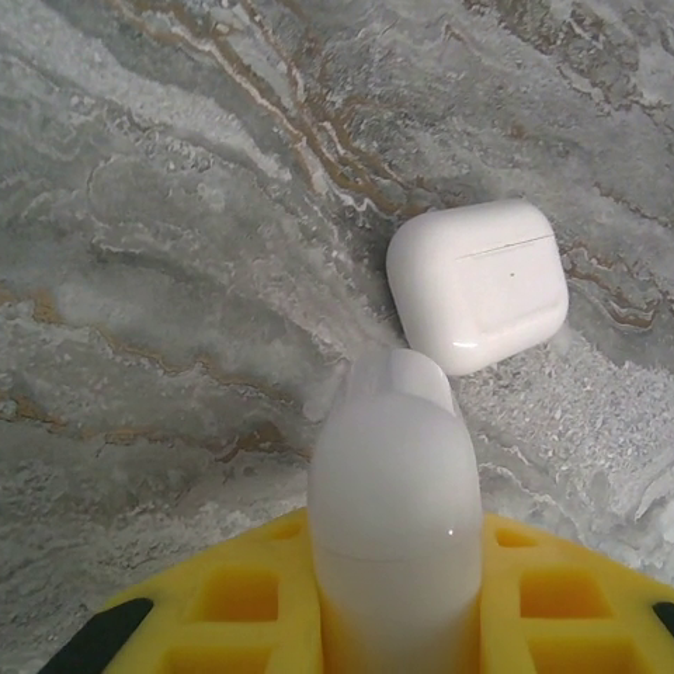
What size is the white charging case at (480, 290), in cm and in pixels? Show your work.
Physical size ≈ 4.2 cm
Opposite edges: (456, 210), (502, 359)
Apparent size = sqrt((502 - 456)^2 + (359 - 210)^2) = 156 px
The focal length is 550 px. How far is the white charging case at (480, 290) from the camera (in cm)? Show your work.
Distance = focal length * physical size / apparent size = 550 * 4.2 / 156 = 14.8 cm
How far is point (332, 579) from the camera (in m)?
0.067
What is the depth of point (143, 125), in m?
0.122
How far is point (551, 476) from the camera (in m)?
0.180
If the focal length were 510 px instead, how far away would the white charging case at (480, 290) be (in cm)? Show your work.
Distance = focal length * physical size / apparent size = 510 * 4.2 / 156 = 13.7 cm
